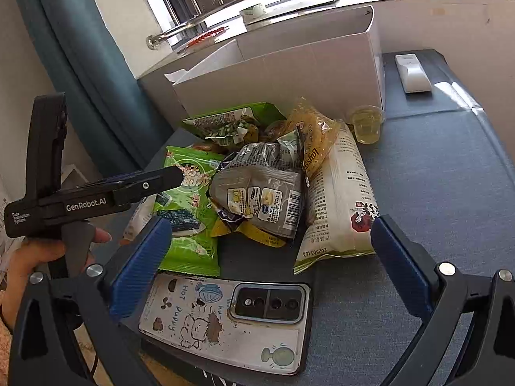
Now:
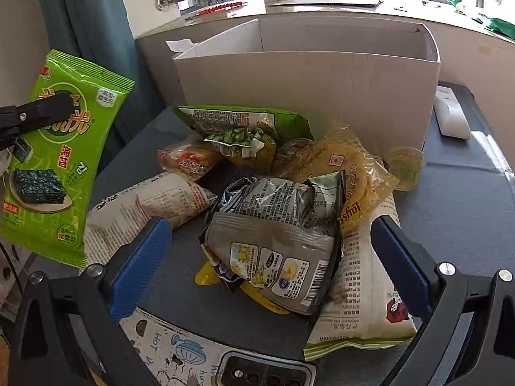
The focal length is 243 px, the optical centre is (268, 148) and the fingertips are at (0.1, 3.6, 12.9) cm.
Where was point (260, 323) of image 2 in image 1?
[261, 258]
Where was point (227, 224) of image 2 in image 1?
[223, 177]
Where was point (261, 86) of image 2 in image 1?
[241, 90]
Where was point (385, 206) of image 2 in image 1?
[344, 150]
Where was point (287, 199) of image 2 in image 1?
[260, 152]
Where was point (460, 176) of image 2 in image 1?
[424, 121]
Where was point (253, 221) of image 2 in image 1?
[238, 170]
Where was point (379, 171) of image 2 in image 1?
[328, 122]
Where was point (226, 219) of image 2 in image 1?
[221, 174]
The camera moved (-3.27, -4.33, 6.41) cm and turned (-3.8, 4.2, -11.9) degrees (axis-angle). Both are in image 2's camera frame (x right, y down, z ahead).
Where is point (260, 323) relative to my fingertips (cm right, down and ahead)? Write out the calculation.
Same point in image 1: (261, 258)
Lens distortion: too large to triangulate
Estimated depth ≈ 14.2 cm
Right of the camera ≈ -0.6 cm
Down from the camera ≈ 12.6 cm
From the fingertips = (right, down, depth) - fingertips = (-0.6, 12.6, 14.2) - (0.1, 3.6, 12.9) = (-0.7, 9.0, 1.3) cm
Between the fingers? no
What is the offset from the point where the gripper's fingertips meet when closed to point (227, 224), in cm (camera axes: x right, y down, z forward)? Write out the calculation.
Same point in image 1: (223, 177)
Lens distortion: small
Corrected for the turn = (223, 177) rotated by (3.8, -4.2, 11.9) degrees = (201, 149)
Shift in y = 149 - 224 = -75 px
Pixels from centre = 149 - 148 = 1 px
Depth = (focal length × move down - pixels from centre × move ahead) / shift = (243 × (-4.33) - 1 × 6.41) / (-75) = (-1052.19 - 6.41) / (-75) = -1058.6 / (-75) = 14.1 cm
Right of the camera ≈ -2.5 cm
Down from the camera ≈ 4.6 cm
From the fingertips = (right, down, depth) - fingertips = (-2.5, 4.6, 14.1) - (0.1, 3.6, 12.9) = (-2.6, 1.0, 1.2) cm
Between the fingers? maybe
